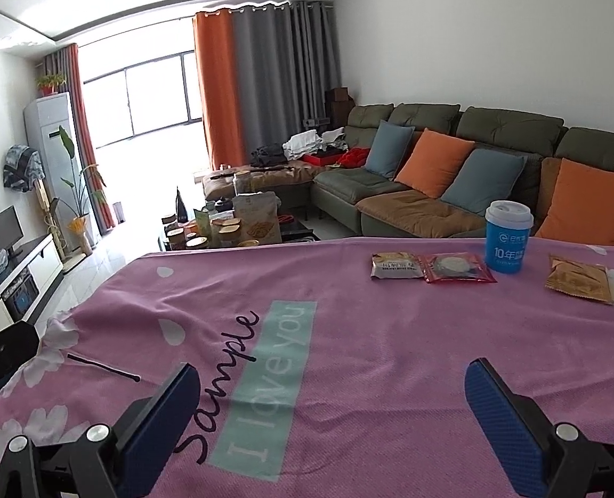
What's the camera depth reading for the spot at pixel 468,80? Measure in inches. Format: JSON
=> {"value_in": 72.2}
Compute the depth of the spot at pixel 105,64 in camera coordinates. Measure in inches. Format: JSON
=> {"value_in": 116.6}
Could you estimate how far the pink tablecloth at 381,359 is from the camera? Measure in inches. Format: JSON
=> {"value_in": 9.6}
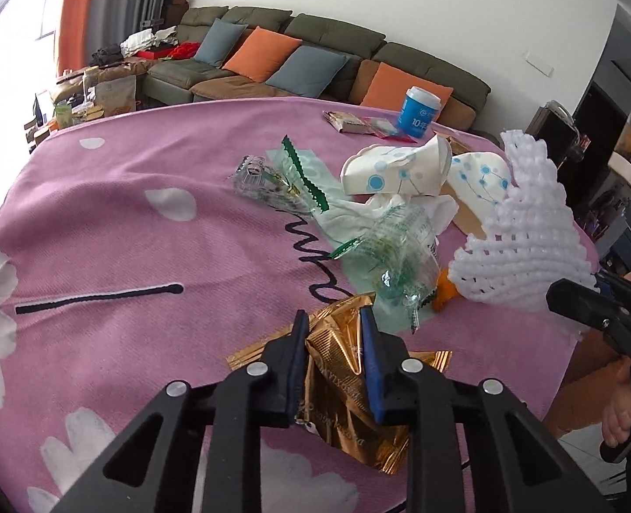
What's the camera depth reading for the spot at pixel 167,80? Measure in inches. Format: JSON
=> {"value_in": 52.6}
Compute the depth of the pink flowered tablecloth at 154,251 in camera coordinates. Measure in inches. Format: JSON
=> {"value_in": 5.3}
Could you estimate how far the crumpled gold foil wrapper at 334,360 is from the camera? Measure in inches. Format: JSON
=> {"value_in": 3.8}
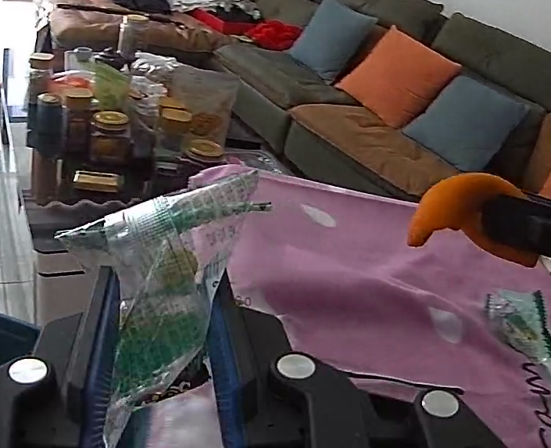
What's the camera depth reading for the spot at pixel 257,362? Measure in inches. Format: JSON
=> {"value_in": 3.5}
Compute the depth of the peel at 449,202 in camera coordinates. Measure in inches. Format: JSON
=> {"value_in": 6.9}
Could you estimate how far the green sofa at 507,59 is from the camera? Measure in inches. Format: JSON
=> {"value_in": 70.3}
